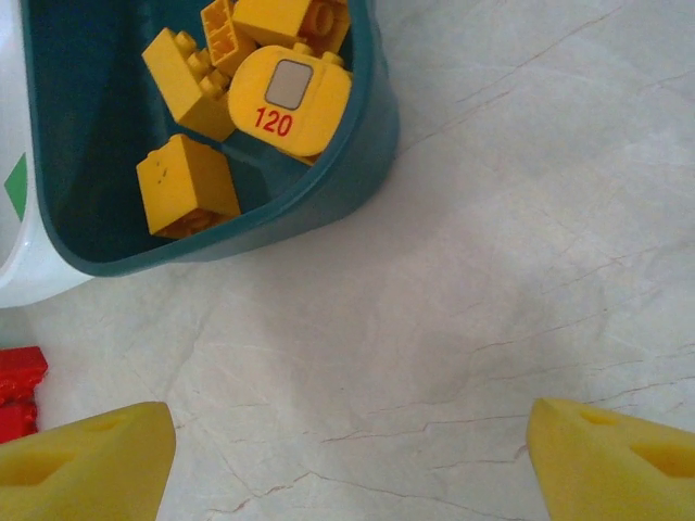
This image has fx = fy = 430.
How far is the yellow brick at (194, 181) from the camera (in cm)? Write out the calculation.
Actual span ≈ 4.3 cm
Edges: (142, 195), (229, 173)
Span in the image = √((229 - 142)² + (195 - 173)²) = 90 px
Depth = focal length · actual span / span in the image = 430 · 4.3 / 90 = 20.5 cm
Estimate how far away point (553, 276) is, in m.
0.16
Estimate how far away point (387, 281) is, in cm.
18.4
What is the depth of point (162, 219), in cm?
19.8
